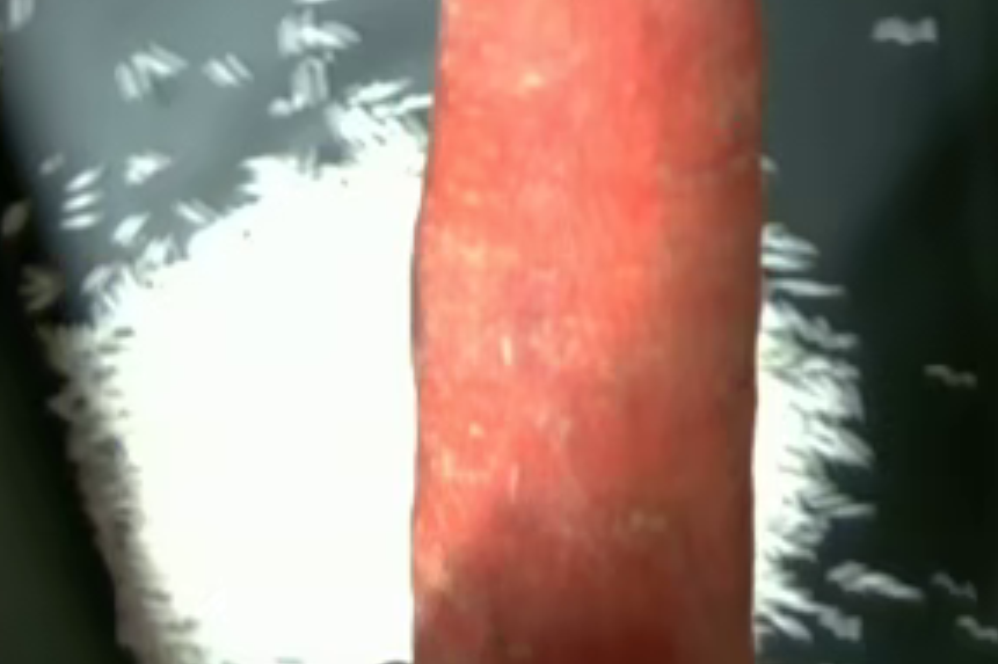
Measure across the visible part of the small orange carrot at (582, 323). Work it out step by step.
Physical size ≈ 2.3 cm
Opposite edges: (413, 322), (754, 325)
Apparent size = sqrt((754 - 413)^2 + (325 - 322)^2) = 341 px
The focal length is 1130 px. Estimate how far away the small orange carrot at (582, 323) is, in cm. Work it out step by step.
Depth = focal length * physical size / apparent size = 1130 * 2.3 / 341 = 7.6 cm
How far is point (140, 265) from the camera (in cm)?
19.5
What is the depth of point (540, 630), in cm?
7.4
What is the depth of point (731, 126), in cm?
7.2
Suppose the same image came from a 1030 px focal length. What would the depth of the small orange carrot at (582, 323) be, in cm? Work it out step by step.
Depth = focal length * physical size / apparent size = 1030 * 2.3 / 341 = 6.9 cm
